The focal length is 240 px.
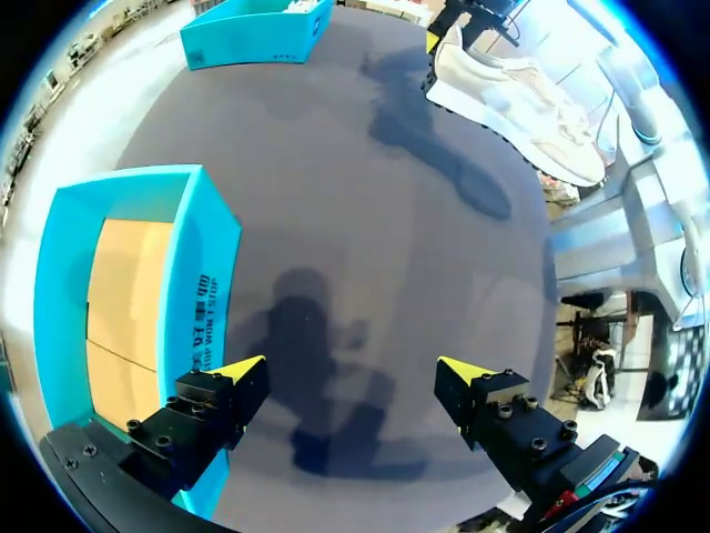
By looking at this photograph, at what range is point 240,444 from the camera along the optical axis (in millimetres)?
228

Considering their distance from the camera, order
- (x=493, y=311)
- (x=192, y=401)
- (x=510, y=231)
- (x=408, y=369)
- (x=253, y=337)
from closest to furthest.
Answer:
(x=192, y=401) < (x=253, y=337) < (x=408, y=369) < (x=493, y=311) < (x=510, y=231)

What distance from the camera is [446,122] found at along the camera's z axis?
398mm

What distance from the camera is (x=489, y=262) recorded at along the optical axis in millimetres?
353

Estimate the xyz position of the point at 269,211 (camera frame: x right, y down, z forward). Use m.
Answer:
(-0.112, -0.080, 0.291)

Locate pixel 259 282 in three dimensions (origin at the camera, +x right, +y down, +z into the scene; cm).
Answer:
(-11.6, 1.3, 27.4)

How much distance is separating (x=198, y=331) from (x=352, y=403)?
0.676ft

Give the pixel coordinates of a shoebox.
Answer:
(255, 29)

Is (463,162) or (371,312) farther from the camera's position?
(463,162)

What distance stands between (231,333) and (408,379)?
0.790 feet

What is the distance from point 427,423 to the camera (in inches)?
11.28

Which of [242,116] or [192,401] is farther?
[242,116]

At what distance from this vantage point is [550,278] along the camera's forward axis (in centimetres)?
39.4

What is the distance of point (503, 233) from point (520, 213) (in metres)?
0.096

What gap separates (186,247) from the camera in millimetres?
146

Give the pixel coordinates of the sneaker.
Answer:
[521,94]

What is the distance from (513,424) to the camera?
0.047 meters

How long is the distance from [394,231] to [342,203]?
0.270ft

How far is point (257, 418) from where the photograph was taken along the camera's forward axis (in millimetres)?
242
